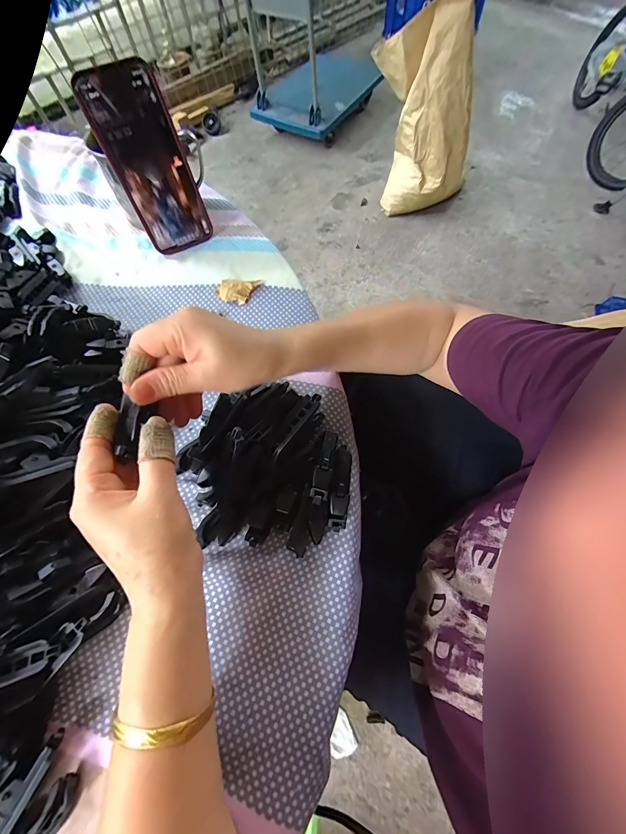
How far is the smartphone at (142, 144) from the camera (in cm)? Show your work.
Opposite edges: (102, 64), (178, 252)
Actual size parallel to the image plane ≈ 22.3 cm
Apparent size = √((178 − 102)² + (252 − 64)²) = 203 px
Focal length ≈ 320 px
Distance from the camera = focal length × actual size / apparent size = 320 × 22.3 / 203 = 35.2 cm
